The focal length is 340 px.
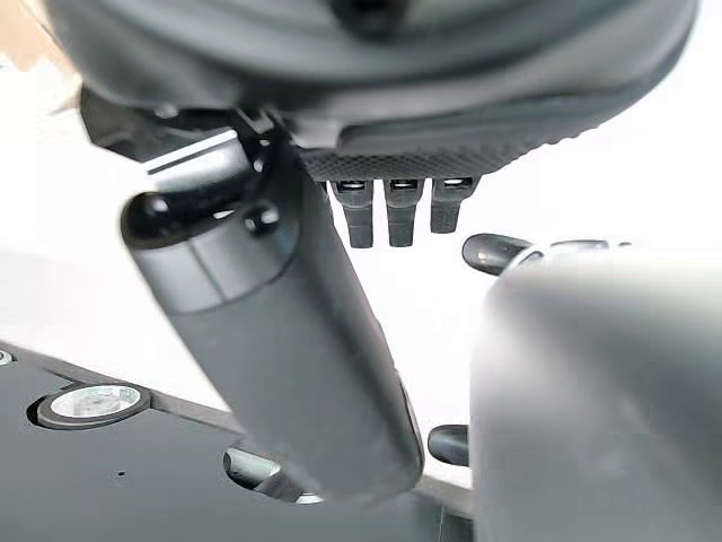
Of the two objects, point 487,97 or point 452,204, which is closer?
point 487,97

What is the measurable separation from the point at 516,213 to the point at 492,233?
43 mm

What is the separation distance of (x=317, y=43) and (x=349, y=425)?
0.251 feet

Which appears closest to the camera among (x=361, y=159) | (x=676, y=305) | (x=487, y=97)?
(x=487, y=97)

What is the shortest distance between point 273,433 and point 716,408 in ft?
0.387

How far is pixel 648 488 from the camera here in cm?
9.0

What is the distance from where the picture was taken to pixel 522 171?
20.06 inches

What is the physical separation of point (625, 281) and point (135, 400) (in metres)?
0.859

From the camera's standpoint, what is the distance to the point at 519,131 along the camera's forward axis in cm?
6.6

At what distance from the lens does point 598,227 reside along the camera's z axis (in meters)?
0.491

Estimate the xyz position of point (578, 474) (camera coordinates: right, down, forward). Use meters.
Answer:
(0.048, 0.042, 0.074)

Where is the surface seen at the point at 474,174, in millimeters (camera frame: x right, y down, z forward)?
(32, -29, 94)

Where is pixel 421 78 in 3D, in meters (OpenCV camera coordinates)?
(0.010, -0.031, 0.053)

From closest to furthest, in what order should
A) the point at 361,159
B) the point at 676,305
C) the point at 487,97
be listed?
the point at 487,97
the point at 361,159
the point at 676,305

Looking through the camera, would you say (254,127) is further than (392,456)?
No

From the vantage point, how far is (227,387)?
0.070 meters

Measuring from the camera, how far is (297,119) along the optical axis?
0.196ft

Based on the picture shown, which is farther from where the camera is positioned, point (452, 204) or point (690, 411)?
point (452, 204)

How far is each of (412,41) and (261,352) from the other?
5.7 cm

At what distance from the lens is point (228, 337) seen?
62 mm

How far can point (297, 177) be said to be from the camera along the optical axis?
0.065 meters

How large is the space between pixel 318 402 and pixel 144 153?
0.193 ft

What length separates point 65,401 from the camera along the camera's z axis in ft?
2.282
